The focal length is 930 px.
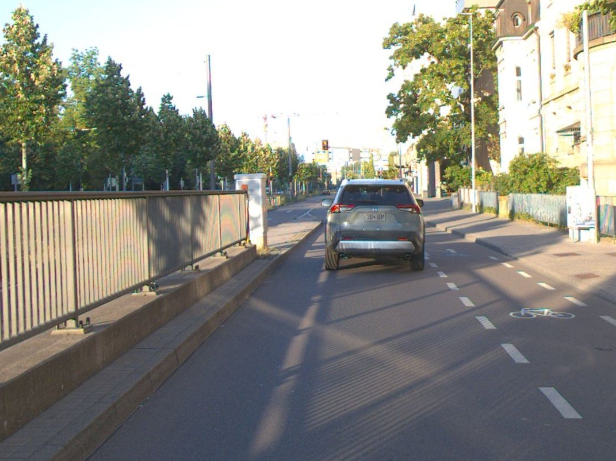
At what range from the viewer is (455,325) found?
10.7m

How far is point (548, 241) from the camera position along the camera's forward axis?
79.9 ft

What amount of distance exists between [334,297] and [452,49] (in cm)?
4934

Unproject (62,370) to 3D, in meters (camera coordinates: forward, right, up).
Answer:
(6.24, -1.59, -0.87)

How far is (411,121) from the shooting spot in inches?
2487

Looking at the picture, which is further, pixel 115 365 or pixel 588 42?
pixel 588 42

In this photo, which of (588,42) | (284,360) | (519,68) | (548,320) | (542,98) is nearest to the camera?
(284,360)

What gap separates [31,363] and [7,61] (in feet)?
70.6

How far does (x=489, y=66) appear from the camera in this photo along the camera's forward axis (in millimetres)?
61697

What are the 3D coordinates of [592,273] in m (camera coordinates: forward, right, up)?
(15.84, 4.92, -0.71)

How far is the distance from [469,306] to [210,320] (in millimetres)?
3887

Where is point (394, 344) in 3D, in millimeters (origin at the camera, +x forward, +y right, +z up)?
(9422, 883, -1096)

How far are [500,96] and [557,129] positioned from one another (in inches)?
374

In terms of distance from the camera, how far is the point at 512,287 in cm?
1472

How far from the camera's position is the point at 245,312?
12007mm

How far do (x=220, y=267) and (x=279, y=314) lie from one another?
204 cm

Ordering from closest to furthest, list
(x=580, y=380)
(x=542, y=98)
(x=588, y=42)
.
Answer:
1. (x=580, y=380)
2. (x=588, y=42)
3. (x=542, y=98)

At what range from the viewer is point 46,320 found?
6434 mm

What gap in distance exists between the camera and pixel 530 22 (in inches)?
2018

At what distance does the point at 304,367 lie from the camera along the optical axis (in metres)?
8.27

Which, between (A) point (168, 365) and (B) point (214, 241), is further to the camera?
(B) point (214, 241)

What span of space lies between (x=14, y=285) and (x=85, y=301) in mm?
1466

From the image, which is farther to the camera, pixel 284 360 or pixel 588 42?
pixel 588 42
